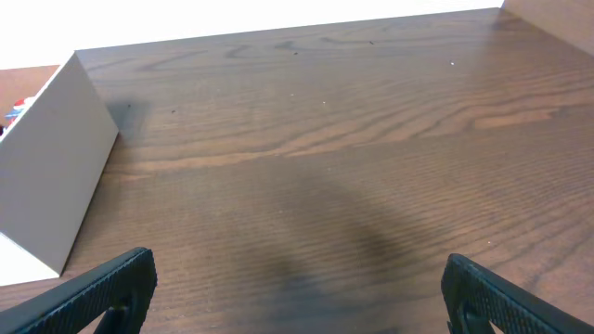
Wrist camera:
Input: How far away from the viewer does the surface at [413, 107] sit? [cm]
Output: 38.2
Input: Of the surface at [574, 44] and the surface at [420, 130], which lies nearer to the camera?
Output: surface at [420, 130]
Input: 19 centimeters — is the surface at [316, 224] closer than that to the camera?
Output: no
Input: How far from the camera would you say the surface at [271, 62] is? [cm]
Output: 47.6
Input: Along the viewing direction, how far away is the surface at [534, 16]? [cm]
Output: 54.8
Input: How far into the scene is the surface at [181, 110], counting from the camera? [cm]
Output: 39.3
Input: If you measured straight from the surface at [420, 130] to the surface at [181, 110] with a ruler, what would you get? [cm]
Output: 30.0
